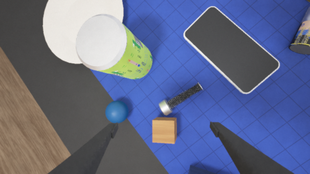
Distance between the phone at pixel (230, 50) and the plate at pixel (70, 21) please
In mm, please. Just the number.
316
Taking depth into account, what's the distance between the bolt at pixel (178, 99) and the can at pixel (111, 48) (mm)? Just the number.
134
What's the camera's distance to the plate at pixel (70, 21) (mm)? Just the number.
333
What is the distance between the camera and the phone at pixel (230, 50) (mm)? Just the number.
254
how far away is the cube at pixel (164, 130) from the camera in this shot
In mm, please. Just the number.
247
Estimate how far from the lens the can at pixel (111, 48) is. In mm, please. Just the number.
176
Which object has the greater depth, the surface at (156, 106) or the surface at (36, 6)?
surface at (36, 6)
